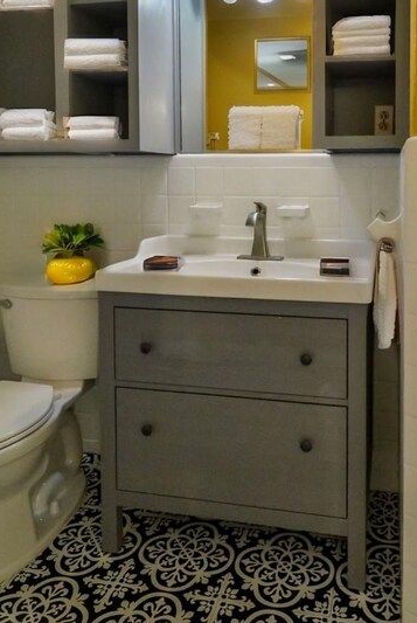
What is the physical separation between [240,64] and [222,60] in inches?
2.9

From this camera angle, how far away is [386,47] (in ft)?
6.18

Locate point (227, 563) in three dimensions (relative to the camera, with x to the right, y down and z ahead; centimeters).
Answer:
(6, 79, 210)

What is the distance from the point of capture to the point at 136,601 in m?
1.96

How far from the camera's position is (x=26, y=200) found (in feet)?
8.62

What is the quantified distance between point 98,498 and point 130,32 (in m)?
1.69

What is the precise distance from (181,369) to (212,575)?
25.1 inches

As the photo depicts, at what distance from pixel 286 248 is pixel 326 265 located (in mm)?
344

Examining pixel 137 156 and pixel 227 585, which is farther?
pixel 137 156

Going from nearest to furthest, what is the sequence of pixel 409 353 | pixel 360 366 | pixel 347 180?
pixel 409 353, pixel 360 366, pixel 347 180

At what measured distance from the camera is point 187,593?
78.0 inches

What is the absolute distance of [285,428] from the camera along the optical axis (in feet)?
6.35

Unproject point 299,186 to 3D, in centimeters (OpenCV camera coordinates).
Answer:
(33, -46, 230)

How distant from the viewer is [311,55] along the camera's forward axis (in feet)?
7.11

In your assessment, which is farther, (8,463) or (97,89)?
(97,89)

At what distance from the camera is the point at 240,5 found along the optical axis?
2.26 m

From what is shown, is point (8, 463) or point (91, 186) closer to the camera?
point (8, 463)

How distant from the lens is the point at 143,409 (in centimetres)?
206

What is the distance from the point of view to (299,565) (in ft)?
6.84

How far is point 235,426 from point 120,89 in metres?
1.37

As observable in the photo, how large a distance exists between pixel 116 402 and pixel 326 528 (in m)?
0.75

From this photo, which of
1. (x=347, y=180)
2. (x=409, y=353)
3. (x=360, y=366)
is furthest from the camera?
(x=347, y=180)

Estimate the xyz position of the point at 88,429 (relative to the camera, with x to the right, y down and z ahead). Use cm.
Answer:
(-50, 49, 280)
